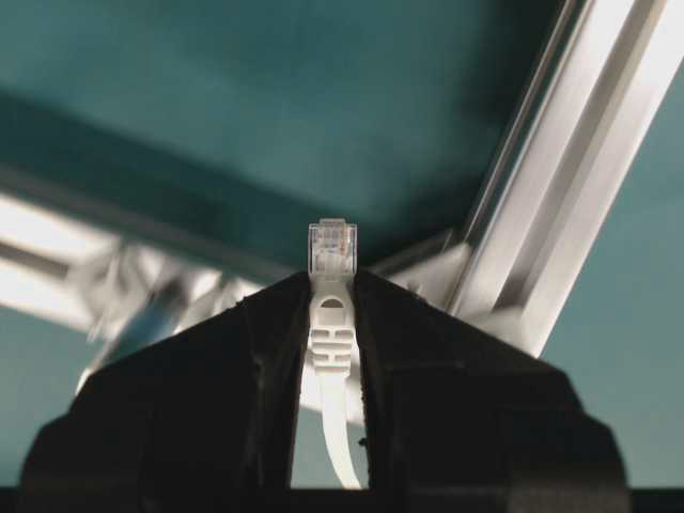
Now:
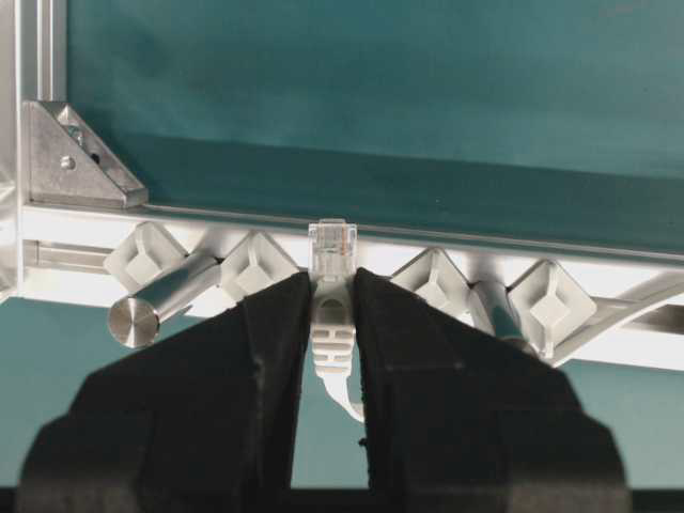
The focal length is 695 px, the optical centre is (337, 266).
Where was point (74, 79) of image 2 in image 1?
out of view
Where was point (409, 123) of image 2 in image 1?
out of view
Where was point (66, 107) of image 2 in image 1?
out of view
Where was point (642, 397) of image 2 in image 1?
[86, 341]
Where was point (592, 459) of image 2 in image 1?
on the gripper
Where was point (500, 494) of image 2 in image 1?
on the gripper
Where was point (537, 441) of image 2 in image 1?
on the gripper
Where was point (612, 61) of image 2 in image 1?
[91, 15]
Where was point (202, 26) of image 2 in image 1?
out of view
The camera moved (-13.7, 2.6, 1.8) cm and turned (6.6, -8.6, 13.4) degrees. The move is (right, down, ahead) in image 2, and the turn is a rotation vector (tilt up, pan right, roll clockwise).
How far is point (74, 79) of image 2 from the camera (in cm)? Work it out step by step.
Match in image 1: out of view, so can't triangulate
Depth ~ 22.7 cm
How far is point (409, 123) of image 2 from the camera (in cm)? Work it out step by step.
Match in image 1: out of view, so can't triangulate
Depth ~ 21.8 cm
